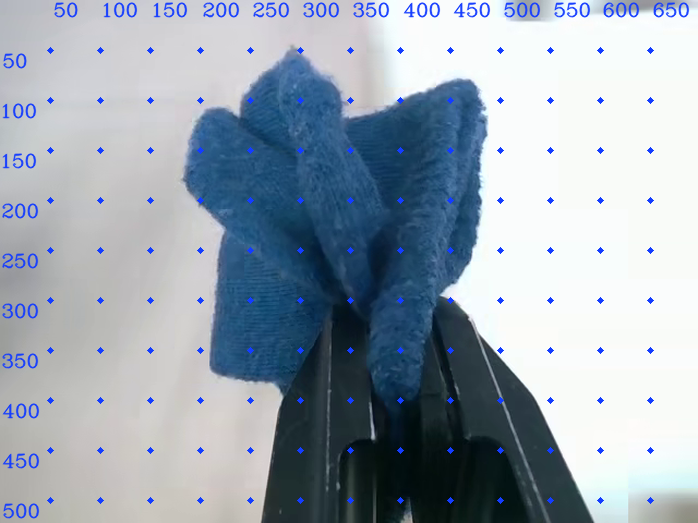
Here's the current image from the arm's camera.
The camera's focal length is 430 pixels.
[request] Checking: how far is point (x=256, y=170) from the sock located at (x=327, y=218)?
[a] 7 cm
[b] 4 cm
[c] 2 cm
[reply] [c] 2 cm
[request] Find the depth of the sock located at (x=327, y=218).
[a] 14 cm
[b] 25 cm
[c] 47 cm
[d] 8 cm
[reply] [d] 8 cm
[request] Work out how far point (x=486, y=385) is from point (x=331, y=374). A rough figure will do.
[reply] 2 cm
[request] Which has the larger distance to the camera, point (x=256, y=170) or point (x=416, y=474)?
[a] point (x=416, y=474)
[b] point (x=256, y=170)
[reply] [b] point (x=256, y=170)
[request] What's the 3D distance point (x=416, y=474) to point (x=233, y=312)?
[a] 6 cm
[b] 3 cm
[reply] [a] 6 cm
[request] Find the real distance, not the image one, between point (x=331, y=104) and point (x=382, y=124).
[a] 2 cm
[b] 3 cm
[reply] [a] 2 cm
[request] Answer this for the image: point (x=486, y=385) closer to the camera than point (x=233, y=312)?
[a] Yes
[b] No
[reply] [a] Yes
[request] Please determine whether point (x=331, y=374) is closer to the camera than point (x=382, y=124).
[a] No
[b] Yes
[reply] [b] Yes
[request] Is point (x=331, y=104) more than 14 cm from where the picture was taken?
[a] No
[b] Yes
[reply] [a] No
